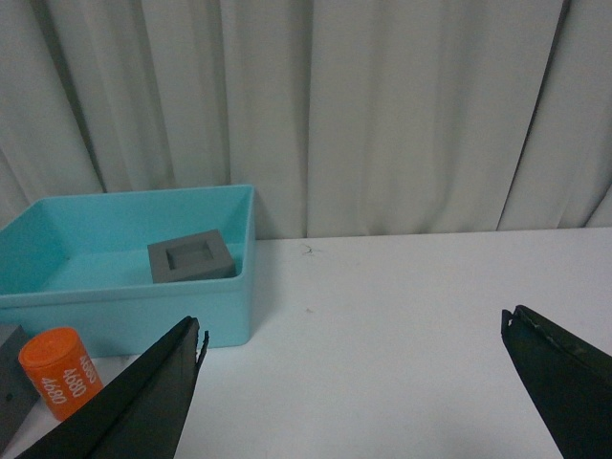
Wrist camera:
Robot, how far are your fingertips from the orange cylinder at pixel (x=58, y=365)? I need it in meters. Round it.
0.33 m
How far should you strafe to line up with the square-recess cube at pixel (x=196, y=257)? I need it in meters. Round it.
Left: 0.14 m
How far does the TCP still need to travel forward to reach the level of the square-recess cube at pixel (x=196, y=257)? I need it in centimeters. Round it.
31 cm
